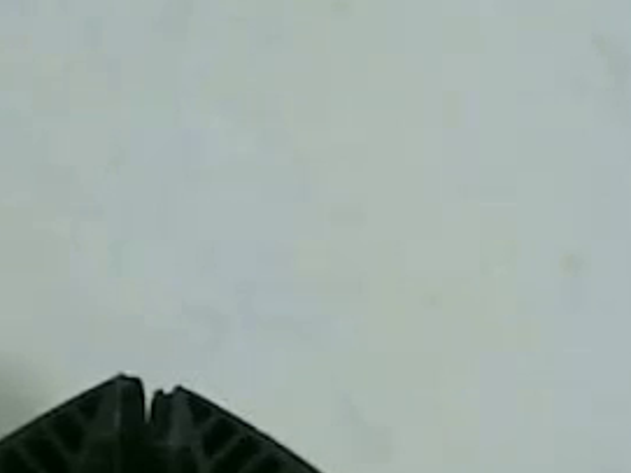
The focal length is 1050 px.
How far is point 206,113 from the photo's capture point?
0.500ft

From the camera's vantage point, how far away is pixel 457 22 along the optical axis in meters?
0.167

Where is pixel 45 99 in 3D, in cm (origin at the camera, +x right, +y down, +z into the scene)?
(-3.7, -1.9, 14.4)

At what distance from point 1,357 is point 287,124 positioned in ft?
0.175

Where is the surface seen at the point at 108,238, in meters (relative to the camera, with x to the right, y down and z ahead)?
(-0.029, 0.000, 0.145)

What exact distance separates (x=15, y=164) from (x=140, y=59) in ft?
0.078

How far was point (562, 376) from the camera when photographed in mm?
166

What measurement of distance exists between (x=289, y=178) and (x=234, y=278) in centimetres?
1.7

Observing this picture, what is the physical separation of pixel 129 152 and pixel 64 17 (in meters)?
0.021

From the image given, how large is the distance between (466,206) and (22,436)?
8.0 cm

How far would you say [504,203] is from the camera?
0.546 feet

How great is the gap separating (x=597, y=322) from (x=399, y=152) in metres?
0.040

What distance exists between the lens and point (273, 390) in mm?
151

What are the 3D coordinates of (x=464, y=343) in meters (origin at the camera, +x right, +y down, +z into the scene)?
(0.022, 0.016, 0.162)

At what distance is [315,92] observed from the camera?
159 mm

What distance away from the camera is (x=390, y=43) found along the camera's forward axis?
163 mm

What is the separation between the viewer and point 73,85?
0.478 feet

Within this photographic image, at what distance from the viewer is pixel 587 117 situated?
17.3 centimetres
